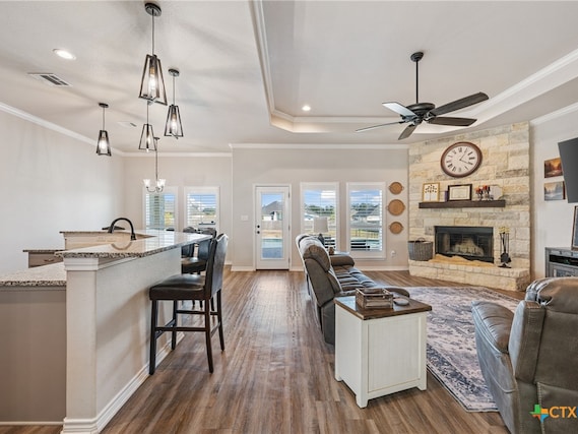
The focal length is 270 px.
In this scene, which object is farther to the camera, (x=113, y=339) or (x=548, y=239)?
(x=548, y=239)

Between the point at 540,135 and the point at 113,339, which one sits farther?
the point at 540,135

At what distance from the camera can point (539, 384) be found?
1312 mm

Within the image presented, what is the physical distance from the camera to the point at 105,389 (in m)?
1.73

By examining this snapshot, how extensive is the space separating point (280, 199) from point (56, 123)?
175 inches

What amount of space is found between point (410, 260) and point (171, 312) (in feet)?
15.6

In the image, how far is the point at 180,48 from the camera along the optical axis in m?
2.67

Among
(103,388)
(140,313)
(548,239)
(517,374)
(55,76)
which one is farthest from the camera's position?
(548,239)

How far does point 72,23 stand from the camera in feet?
7.67

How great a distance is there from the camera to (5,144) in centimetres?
415

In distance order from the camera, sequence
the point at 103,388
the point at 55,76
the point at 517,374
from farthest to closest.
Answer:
the point at 55,76 > the point at 103,388 > the point at 517,374

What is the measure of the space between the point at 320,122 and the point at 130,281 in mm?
4551

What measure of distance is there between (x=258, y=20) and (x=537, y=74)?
12.6ft

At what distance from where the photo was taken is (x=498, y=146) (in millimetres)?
5047

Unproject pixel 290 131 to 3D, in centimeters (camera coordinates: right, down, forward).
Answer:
(3, -171, 539)

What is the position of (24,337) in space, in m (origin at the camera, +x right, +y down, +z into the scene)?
(-1.61, 0.74, 1.67)

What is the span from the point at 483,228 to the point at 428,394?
178 inches

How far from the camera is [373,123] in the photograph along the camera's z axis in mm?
5401

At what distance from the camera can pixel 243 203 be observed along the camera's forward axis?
6.32 meters

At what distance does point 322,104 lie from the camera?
472 centimetres

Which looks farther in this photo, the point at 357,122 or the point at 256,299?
the point at 357,122

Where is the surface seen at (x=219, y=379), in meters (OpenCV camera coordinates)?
(-0.55, 1.30, 2.17)

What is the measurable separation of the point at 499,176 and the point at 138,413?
6.31 m
